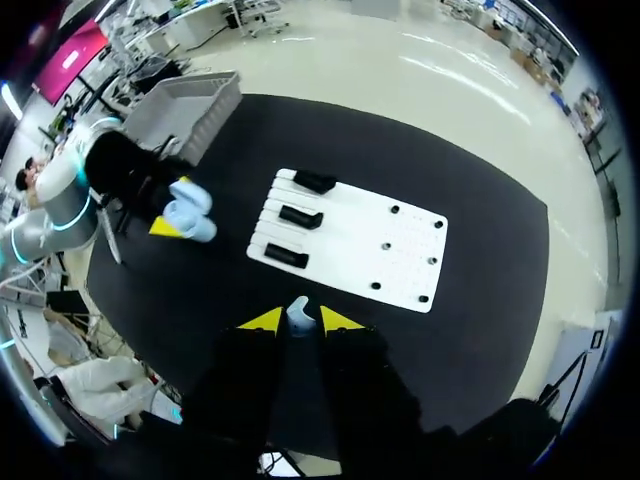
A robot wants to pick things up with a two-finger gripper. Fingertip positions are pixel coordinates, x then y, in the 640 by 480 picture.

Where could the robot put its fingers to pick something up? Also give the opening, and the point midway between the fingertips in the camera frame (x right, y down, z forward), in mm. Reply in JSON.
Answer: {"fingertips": [[284, 271], [293, 245]], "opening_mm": 41, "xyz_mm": [-27, 35, 304]}

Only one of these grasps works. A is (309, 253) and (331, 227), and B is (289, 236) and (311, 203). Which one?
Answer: B

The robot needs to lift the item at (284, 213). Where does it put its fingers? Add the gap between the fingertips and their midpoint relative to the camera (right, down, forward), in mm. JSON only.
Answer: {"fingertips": [[297, 233], [306, 207]], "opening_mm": 41, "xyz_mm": [-9, -19, 311]}

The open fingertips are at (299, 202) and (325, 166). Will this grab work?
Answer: Yes

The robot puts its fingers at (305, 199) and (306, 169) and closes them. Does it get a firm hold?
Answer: Yes

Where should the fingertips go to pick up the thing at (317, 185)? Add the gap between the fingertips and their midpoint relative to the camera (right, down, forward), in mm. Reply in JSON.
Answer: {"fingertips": [[310, 197], [320, 172]], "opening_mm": 47, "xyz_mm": [12, -76, 322]}

